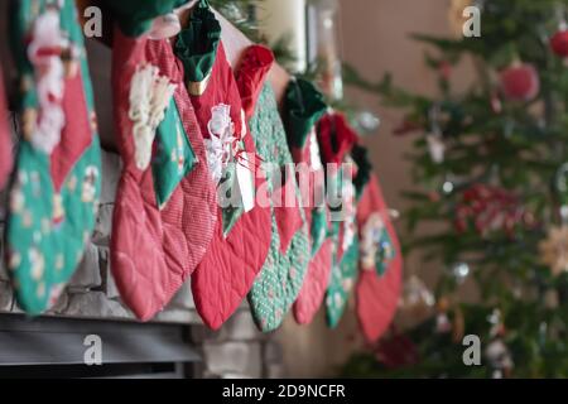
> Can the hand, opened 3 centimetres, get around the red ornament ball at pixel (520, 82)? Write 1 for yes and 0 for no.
0
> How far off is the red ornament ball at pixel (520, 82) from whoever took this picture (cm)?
249
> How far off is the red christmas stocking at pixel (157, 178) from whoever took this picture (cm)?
148
